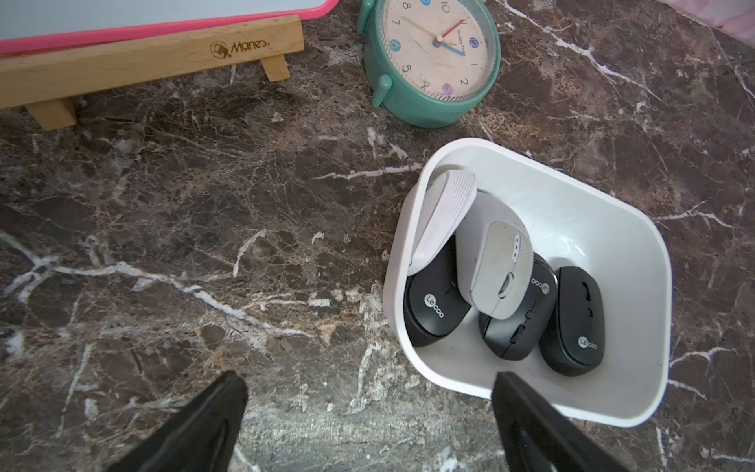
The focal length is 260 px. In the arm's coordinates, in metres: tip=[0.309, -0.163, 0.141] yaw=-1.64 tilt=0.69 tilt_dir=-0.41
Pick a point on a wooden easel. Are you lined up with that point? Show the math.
Wooden easel: pixel (161, 53)
Going straight down, the gripper lands at: (326, 329)
Offset right in the picture ≈ -0.109 m
Offset up in the picture ≈ 0.161 m
Picture right, in the arm's axes = (cos(yaw), sin(yaw)) = (cos(-1.64), sin(-1.64)) = (-0.069, -0.998)
Picture up, in the arm's axes = (-sin(yaw), cos(yaw)) = (0.998, -0.069)
Move = offset right * picture right + offset up * picture up = -0.109 * (-0.069, -0.998) + 0.161 * (0.998, -0.069) = (0.168, 0.098) m
Target = tip + move = (0.309, -0.163) + (0.168, 0.098) = (0.477, -0.065) m
Length of the move = sqrt(0.168^2 + 0.098^2) = 0.194 m
Lined up (within 0.02 m)? 0.194 >= 0.02, so no
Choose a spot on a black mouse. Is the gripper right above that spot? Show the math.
Black mouse: pixel (512, 335)
Going straight down, the gripper lands at: (326, 329)
Offset right in the picture ≈ 0.157 m
Offset up in the picture ≈ -0.006 m
Picture right, in the arm's axes = (cos(yaw), sin(yaw)) = (cos(-1.64), sin(-1.64)) = (-0.069, -0.998)
Picture up, in the arm's axes = (-sin(yaw), cos(yaw)) = (0.998, -0.069)
Move = offset right * picture right + offset up * picture up = 0.157 * (-0.069, -0.998) + (-0.006) * (0.998, -0.069) = (-0.017, -0.156) m
Target = tip + move = (0.309, -0.163) + (-0.017, -0.156) = (0.292, -0.319) m
Length of the move = sqrt((-0.017)^2 + (-0.156)^2) = 0.157 m
Lined up (within 0.02 m)? 0.157 >= 0.02, so no
